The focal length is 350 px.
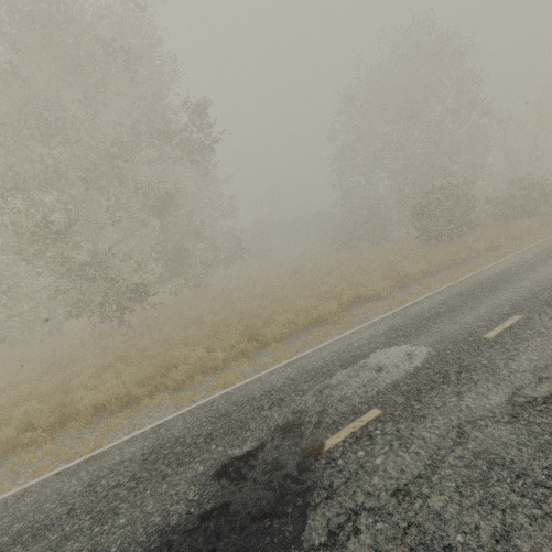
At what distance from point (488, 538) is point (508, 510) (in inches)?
16.8

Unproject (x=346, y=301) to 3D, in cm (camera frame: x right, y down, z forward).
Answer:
(285, 101, 1463)

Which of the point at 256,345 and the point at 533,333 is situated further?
the point at 256,345

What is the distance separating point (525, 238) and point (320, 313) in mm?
14856

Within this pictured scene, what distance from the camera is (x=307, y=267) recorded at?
93.3 ft

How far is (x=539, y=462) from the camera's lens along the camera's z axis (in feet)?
14.1

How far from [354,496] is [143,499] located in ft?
9.60

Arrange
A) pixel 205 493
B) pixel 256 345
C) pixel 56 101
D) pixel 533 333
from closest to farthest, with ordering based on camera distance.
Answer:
pixel 205 493 → pixel 533 333 → pixel 256 345 → pixel 56 101

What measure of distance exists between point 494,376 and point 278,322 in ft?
24.9

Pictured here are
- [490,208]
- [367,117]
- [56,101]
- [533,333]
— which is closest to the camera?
[533,333]

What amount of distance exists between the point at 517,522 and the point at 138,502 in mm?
4528

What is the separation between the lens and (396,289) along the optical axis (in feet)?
49.2

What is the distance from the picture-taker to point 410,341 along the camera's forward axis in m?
8.61

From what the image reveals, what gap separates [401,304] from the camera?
12.5 metres

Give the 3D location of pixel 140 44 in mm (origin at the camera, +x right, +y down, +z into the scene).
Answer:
(-8259, -14081, 20452)

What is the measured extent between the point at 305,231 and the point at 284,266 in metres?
23.9

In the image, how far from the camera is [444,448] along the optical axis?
4786 millimetres

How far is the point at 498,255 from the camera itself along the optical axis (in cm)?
1632

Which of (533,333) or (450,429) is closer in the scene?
(450,429)

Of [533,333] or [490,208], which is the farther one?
[490,208]

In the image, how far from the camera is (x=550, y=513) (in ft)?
12.0
